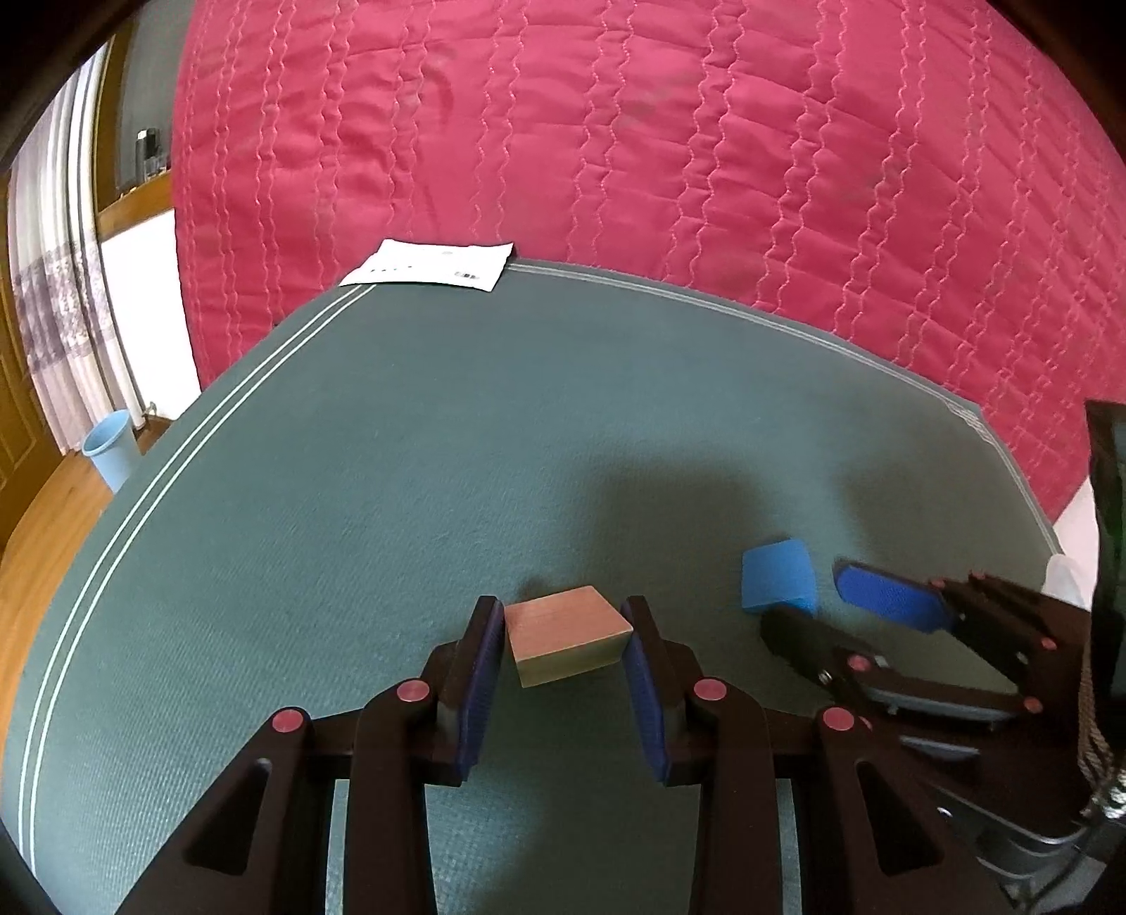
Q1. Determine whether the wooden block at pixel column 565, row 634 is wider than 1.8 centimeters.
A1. Yes

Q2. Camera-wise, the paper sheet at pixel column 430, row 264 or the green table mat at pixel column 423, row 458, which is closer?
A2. green table mat

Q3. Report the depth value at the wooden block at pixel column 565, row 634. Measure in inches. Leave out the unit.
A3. 4.4

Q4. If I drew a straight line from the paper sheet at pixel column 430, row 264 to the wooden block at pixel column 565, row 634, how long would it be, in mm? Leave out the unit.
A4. 369

